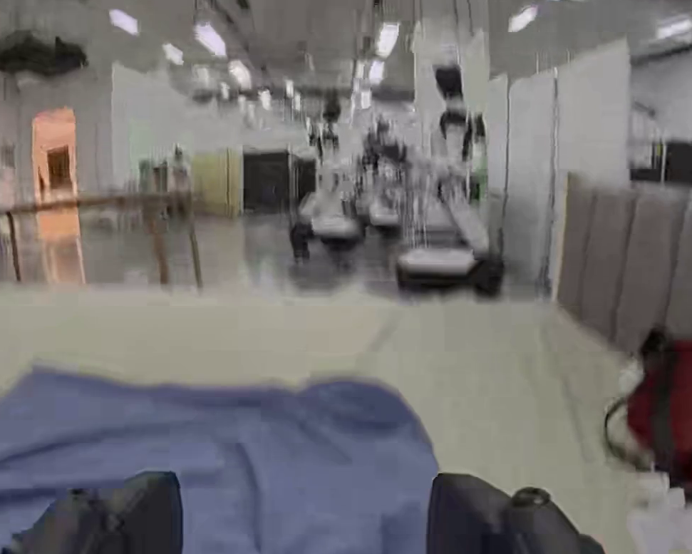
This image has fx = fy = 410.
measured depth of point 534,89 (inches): 127
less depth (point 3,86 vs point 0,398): point 0,398
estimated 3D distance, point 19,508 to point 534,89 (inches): 161
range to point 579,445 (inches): 18
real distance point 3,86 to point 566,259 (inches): 354
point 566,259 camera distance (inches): 41
